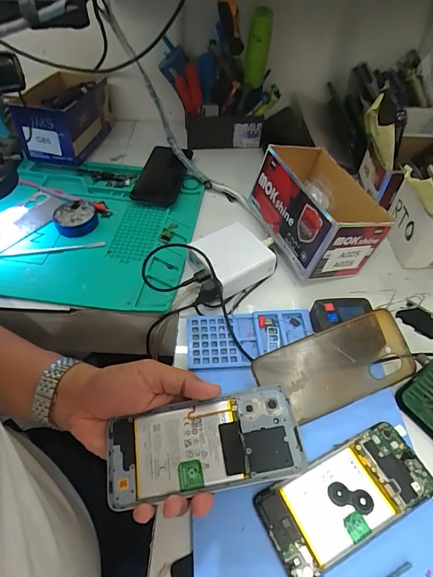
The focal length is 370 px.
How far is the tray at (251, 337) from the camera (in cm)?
43.2
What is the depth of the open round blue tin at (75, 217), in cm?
55.0
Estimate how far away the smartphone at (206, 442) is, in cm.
31.2
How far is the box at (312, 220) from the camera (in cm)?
51.1
